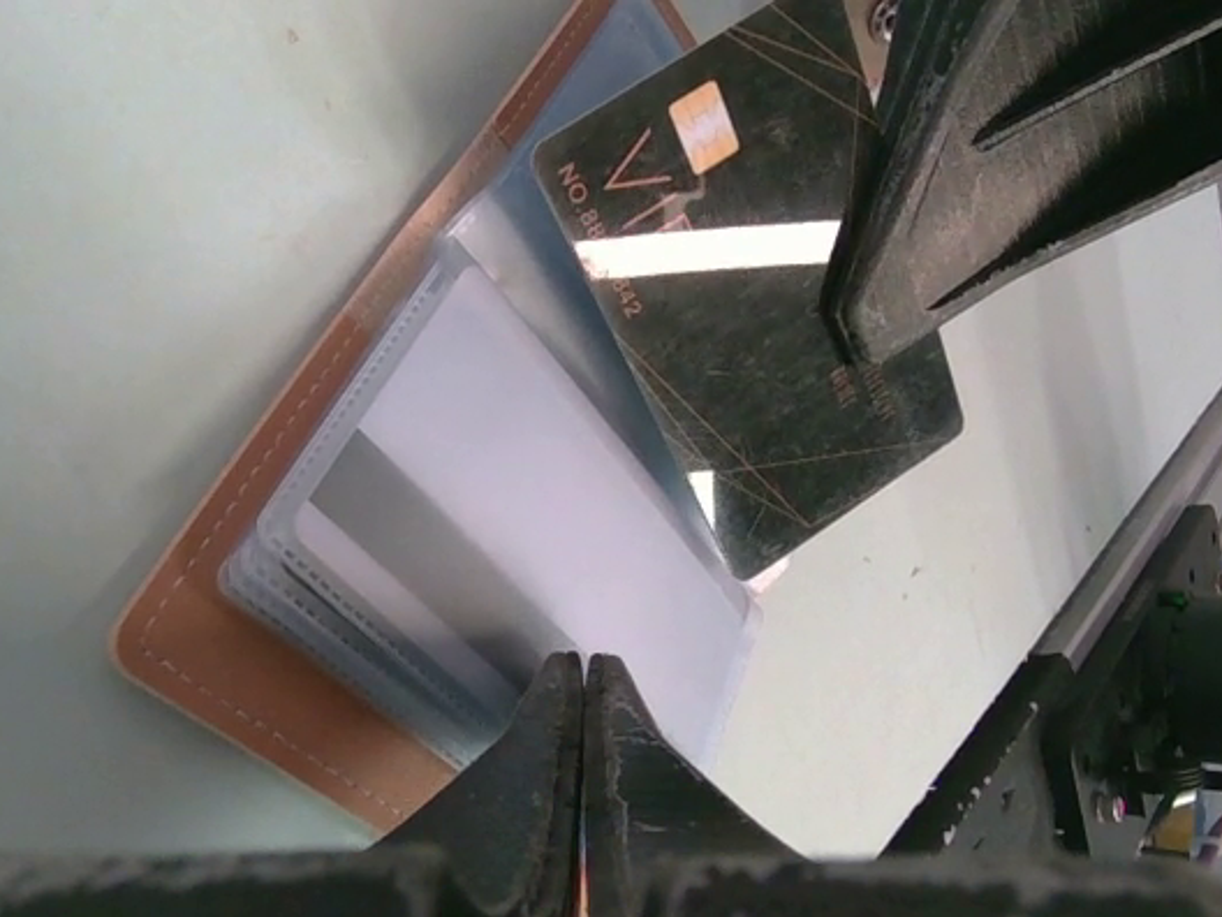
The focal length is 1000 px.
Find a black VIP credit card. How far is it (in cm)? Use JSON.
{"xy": [702, 174], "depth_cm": 15.5}
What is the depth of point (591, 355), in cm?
17.1
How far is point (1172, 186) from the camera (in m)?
0.165
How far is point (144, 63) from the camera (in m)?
0.126
